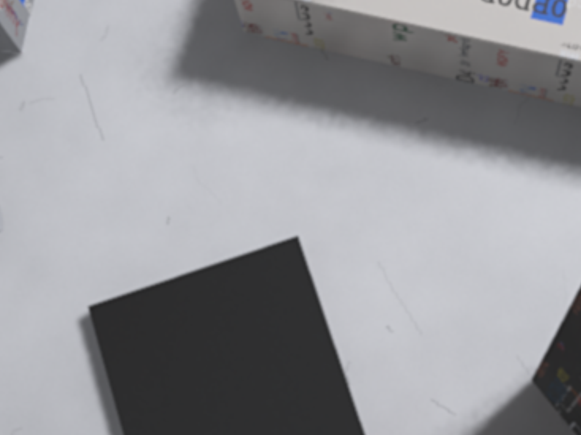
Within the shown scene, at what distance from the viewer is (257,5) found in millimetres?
435

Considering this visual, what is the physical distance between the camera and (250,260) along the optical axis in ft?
1.393

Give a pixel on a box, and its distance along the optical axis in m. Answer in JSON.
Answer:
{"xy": [502, 3], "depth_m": 0.413}

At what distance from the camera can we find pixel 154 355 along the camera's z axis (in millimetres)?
417

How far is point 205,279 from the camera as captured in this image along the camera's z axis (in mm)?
424

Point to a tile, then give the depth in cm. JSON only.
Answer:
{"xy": [222, 375], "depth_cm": 41.2}

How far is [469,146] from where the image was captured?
436mm
